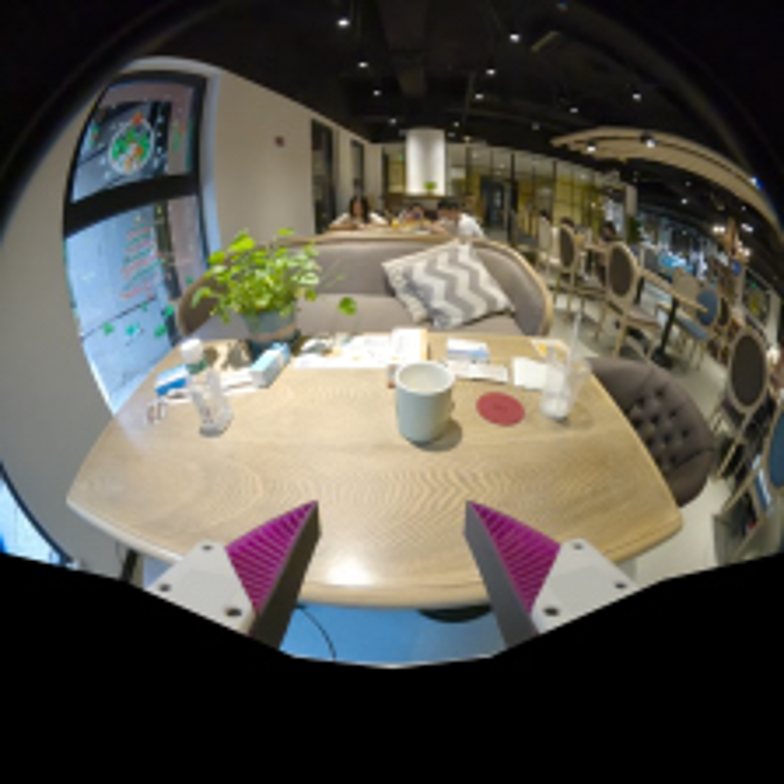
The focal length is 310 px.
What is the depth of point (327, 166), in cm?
346.9
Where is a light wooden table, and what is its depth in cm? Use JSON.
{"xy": [334, 474], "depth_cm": 41.4}
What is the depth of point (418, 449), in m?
0.45
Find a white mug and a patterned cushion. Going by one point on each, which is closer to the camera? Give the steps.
White mug: at (421, 400), depth: about 41.7 cm
Patterned cushion: at (446, 285), depth: about 130.3 cm
Depths: 41.7 < 130.3
Closer to the camera: white mug
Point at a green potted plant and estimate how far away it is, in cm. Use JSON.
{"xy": [253, 281], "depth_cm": 58.5}
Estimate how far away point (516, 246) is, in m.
5.02
